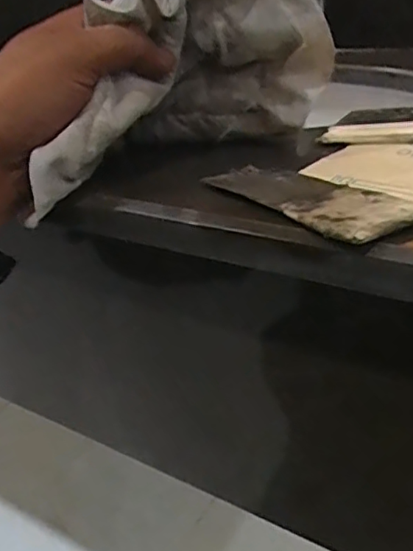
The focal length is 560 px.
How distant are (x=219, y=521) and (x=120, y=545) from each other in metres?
0.189

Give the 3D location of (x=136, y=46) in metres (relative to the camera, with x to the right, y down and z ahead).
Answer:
(-0.035, -0.115, 0.279)

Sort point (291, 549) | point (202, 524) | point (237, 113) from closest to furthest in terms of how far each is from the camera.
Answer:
point (237, 113) < point (291, 549) < point (202, 524)

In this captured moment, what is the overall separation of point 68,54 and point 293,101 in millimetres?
124

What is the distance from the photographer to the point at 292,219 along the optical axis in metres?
0.228

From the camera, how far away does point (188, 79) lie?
0.314 meters

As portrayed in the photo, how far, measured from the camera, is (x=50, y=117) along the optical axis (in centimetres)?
25.0

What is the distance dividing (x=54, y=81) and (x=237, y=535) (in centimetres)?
91.4

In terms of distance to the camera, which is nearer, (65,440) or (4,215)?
(4,215)

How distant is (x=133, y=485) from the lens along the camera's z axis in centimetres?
111.7

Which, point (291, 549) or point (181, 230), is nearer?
point (181, 230)

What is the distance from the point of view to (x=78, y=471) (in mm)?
1207

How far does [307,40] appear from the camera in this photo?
0.284 meters

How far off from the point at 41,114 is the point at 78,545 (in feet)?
3.222

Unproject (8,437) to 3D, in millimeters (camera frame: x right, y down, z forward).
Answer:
(-452, 370, 1289)

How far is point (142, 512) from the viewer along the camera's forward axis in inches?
42.06

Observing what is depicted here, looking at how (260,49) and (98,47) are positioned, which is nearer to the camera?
(98,47)

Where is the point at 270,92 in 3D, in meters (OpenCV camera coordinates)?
(0.036, -0.102, 0.311)

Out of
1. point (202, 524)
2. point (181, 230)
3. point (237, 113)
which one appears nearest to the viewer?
point (181, 230)

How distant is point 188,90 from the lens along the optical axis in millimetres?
319

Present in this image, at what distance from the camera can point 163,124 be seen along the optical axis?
33.5cm

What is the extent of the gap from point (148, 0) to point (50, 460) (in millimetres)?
1149

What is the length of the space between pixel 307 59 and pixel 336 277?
0.450 ft
